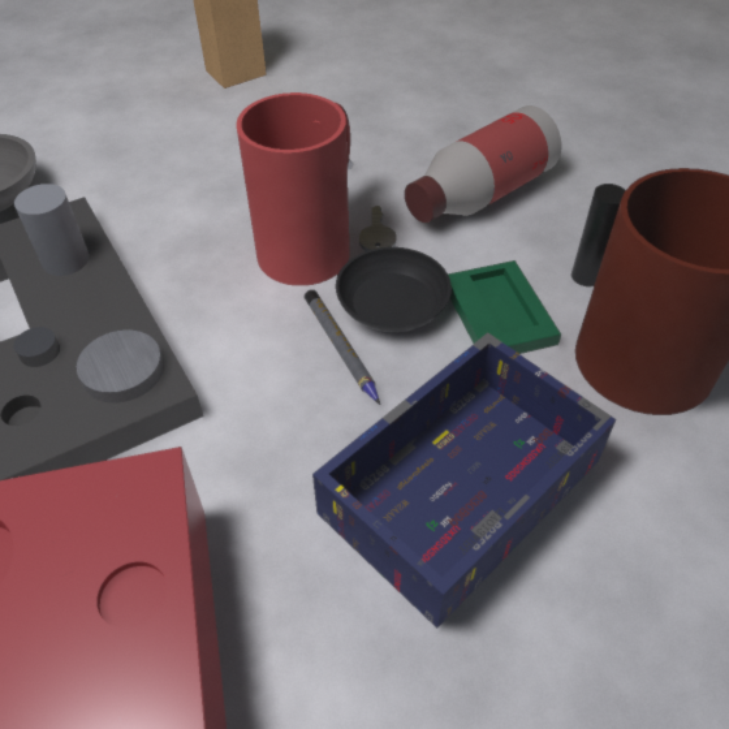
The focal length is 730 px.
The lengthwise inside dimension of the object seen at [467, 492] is 12.2 centimetres.
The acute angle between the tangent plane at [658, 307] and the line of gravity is 0 degrees.
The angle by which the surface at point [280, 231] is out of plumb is 0 degrees.
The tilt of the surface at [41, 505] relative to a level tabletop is 0 degrees.
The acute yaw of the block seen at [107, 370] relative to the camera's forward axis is 30 degrees.
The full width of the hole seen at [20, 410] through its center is 2.1 centimetres.
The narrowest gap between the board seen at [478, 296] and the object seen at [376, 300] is 0.3 centimetres.
